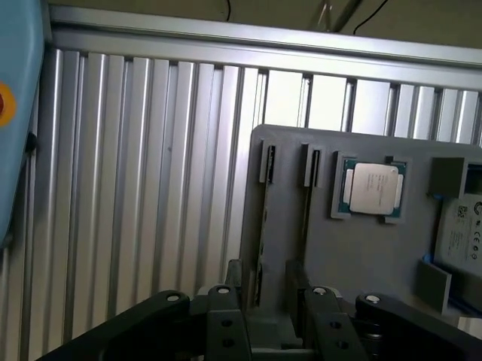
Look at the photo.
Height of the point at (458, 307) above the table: 46 mm
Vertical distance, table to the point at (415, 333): 187 mm
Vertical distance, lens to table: 269 mm
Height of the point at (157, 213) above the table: 0 mm
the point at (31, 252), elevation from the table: 0 mm
